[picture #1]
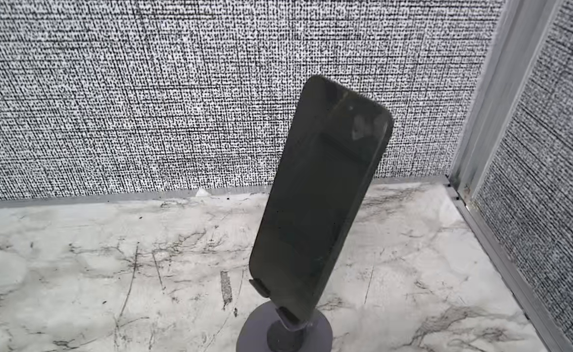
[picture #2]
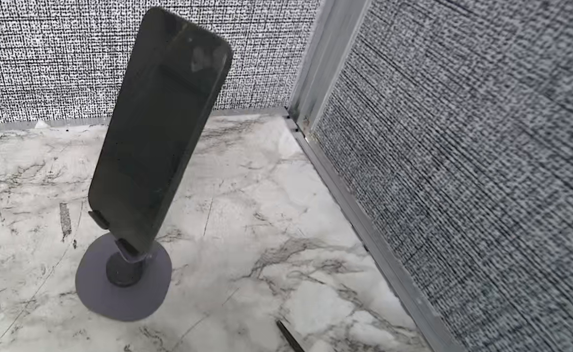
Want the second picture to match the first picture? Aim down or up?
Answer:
Up
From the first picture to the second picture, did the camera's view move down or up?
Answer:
Down
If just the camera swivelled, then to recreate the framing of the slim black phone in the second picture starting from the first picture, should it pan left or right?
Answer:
Right
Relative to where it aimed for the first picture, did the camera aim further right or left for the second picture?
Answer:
Right
